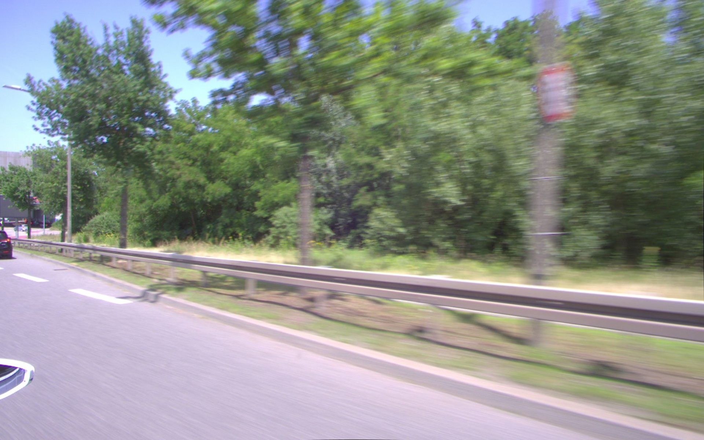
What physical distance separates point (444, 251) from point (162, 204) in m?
18.8

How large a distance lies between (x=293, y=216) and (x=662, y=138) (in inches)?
548

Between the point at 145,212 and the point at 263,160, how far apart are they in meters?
12.2

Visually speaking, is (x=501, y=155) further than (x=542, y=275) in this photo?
Yes

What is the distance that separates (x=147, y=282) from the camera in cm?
920

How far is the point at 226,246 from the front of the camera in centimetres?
1915

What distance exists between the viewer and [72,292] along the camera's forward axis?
354 inches

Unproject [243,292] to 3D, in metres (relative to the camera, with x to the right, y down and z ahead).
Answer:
(-2.32, 1.33, 7.65)

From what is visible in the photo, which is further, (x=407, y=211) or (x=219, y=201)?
(x=219, y=201)

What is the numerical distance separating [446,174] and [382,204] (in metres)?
4.35

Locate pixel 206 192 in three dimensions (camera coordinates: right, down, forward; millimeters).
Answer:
(-8678, -1959, 21390)

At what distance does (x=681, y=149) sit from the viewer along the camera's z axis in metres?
8.30

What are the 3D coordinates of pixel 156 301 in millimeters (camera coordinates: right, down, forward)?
(-4174, 1532, 7652)

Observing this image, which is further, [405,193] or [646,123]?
[405,193]

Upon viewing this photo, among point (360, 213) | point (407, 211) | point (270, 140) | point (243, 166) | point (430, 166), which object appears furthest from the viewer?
point (243, 166)

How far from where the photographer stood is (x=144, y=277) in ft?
33.9

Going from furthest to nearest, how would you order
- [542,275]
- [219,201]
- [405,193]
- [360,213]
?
[219,201]
[360,213]
[405,193]
[542,275]

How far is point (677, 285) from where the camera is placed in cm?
667

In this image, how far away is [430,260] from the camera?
11.0 metres

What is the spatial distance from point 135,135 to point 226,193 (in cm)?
829

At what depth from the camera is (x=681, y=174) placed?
783cm

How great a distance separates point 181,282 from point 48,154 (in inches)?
750

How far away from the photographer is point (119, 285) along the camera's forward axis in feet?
32.0
